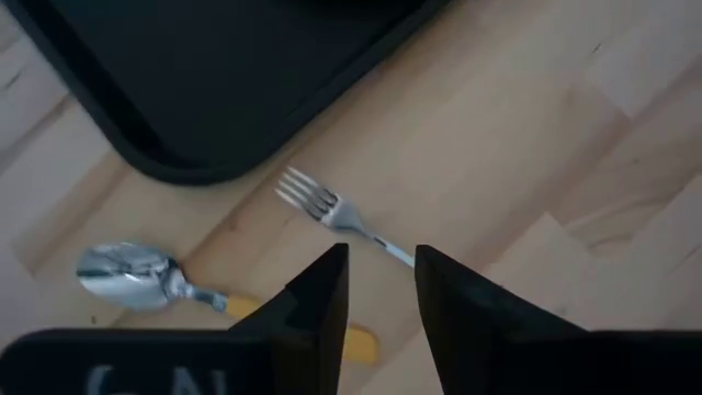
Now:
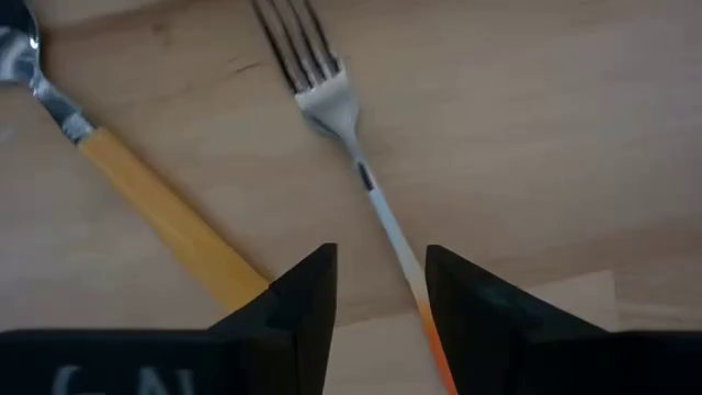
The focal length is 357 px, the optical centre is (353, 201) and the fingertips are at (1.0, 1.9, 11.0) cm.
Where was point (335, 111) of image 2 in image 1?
[345, 218]
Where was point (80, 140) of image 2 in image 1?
[225, 308]
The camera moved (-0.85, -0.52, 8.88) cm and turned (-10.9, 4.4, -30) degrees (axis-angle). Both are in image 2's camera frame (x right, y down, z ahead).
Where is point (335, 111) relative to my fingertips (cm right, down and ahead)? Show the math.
Same point in image 1: (345, 218)
Lens distortion: small
Without the rotation = (345, 218) rotated by (10.9, -4.4, 30) degrees = (328, 139)
Parallax in y = 139 - 111 = 28 px
Pixels from centre = 139 - 201 = -62 px
Depth = (focal length * move down - pixels from centre * move ahead) / parallax = (357 * (-0.52) - (-62) * 8.88) / 28 = (-185.64 - (-550.56)) / 28 = 364.92 / 28 = 13.0 cm
Right of the camera = (x - centre x) * depth / focal length = (335 - 353) * 13.0 / 357 = -0.7 cm
Down from the camera = (y - centre y) * depth / focal length = (111 - 201) * 13.0 / 357 = -3.3 cm
Offset = (right, down, depth) - fingertips = (-0.7, -3.3, 13.0) - (1.0, 1.9, 11.0) = (-1.7, -5.2, 2.0) cm
Would the fingertips close on that exact spot? no
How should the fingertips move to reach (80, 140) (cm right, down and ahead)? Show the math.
Same point in image 1: (225, 308)
Lens distortion: small
Without the rotation = (225, 308) rotated by (10.9, -4.4, 30) degrees = (177, 157)
Parallax in x = 177 - 80 = 97 px
Pixels from centre = 177 - 353 = -176 px
Depth = (focal length * move right - pixels from centre * move ahead) / parallax = (357 * (-0.85) - (-176) * 8.88) / 97 = (-303.45 - (-1562.88)) / 97 = 1259.43 / 97 = 13.0 cm
Right of the camera: about -10.1 cm
Down from the camera: about -2.2 cm
Offset = (right, down, depth) - fingertips = (-10.1, -2.2, 13.0) - (1.0, 1.9, 11.0) = (-11.1, -4.1, 2.0) cm
Would the fingertips close on that exact spot? no
